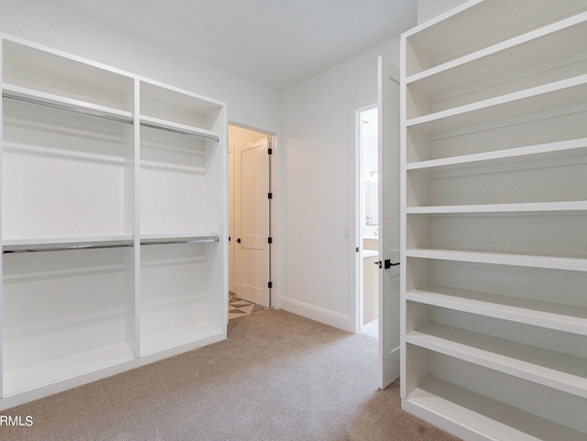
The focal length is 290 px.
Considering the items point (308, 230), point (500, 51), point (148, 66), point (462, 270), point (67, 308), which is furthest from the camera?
point (308, 230)

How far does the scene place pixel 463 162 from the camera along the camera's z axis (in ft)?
5.58

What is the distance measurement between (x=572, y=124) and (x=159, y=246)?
10.6ft

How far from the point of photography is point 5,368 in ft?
7.04

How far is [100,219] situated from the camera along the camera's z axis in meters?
2.57

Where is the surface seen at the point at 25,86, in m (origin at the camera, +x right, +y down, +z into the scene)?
(-2.05, -1.02, 2.20)

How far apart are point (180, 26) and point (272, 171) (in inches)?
76.6

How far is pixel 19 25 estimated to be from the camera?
2.21m

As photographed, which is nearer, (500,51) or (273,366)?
(500,51)

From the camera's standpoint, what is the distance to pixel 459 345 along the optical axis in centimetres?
174

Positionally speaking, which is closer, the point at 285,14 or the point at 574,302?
the point at 574,302

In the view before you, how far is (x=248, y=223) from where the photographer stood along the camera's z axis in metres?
4.50

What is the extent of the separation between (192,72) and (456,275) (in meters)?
3.24

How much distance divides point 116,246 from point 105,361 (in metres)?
0.93

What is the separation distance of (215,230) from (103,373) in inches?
58.4

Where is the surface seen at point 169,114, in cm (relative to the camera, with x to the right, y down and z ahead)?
(-126, -108, 297)

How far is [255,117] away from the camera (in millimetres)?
3789

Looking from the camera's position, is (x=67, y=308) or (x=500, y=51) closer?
(x=500, y=51)

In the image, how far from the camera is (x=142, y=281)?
2.82 m

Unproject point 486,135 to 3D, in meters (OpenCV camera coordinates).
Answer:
(1.25, -0.55, 1.92)

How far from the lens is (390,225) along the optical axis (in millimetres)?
2251

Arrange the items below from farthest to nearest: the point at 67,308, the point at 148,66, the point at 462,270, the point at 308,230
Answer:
the point at 308,230, the point at 148,66, the point at 67,308, the point at 462,270

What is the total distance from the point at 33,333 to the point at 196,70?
289cm
